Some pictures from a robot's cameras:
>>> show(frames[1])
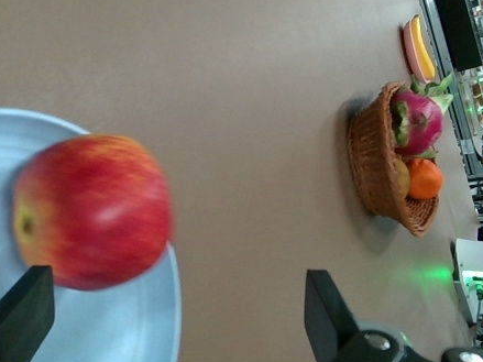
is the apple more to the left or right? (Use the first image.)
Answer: Left
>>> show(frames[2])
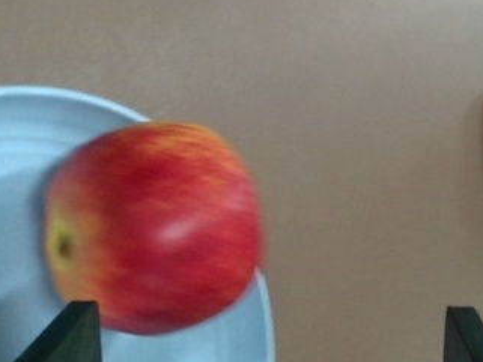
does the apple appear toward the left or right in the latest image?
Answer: Left
